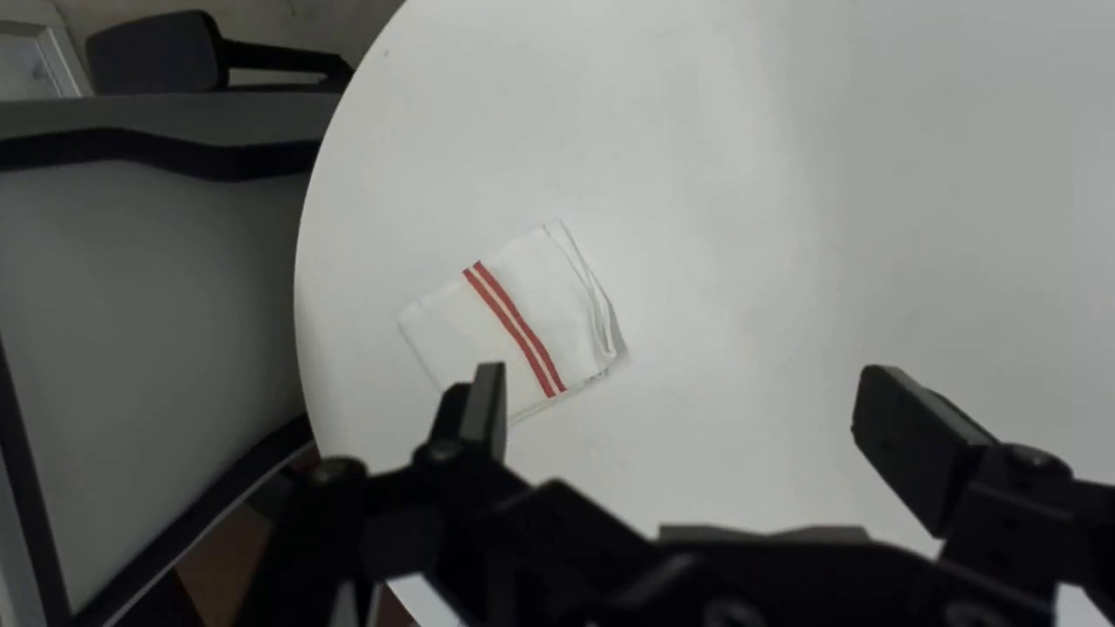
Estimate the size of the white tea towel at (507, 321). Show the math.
Real size ≈ 14.3 cm
Endpoints: (474, 263), (552, 398)
Size in pixels = √((552 - 474)² + (398 - 263)²) = 156 px
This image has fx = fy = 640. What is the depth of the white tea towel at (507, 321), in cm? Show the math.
Depth = focal length · real size / size in pixels = 640 · 14.3 / 156 = 58.7 cm
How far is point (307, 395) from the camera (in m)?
0.722
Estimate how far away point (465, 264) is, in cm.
59.4
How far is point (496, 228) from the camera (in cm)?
57.2
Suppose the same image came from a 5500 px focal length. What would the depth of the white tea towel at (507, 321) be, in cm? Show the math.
Depth = focal length · real size / size in pixels = 5500 · 14.3 / 156 = 504.2 cm
